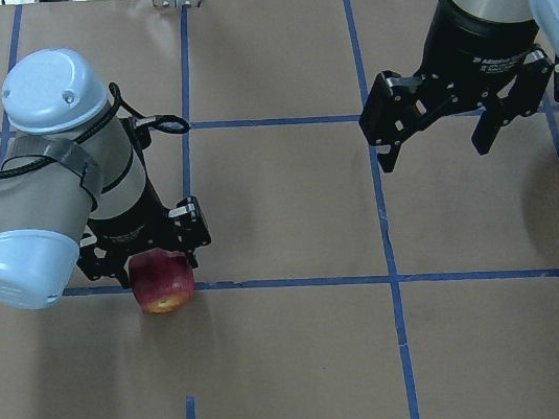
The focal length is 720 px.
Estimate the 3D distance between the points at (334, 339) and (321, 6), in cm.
51.3
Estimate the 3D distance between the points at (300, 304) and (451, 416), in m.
0.209
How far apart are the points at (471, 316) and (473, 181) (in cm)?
18.6
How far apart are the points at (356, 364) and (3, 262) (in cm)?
46.9
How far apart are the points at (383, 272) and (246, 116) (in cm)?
28.6
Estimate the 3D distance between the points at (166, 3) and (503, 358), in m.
0.669
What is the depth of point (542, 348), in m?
0.830
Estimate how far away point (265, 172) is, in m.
0.945
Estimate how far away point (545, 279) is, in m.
0.863
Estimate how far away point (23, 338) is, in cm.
86.8
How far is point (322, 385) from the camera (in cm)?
82.6
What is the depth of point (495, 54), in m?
0.526
